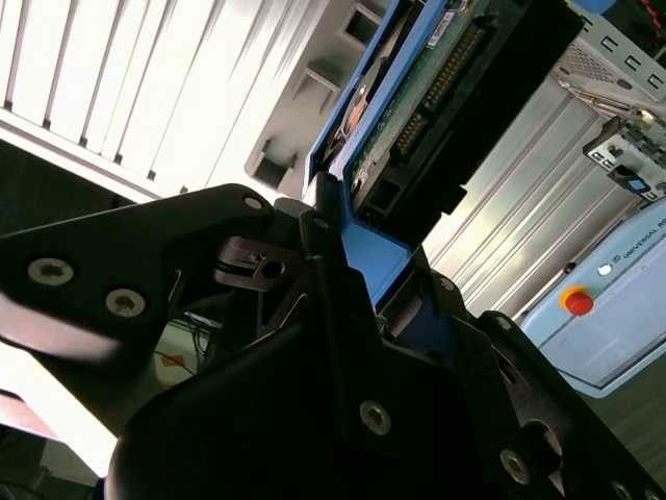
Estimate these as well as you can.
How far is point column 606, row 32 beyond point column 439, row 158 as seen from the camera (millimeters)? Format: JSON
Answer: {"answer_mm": 129}
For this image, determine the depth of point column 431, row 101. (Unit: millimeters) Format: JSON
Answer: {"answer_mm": 118}
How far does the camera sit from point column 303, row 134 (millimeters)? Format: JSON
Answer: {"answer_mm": 446}
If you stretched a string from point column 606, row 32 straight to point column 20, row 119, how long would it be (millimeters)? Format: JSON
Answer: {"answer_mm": 545}
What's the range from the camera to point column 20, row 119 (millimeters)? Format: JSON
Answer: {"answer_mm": 444}
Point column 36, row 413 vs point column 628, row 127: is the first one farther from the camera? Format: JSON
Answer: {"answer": false}
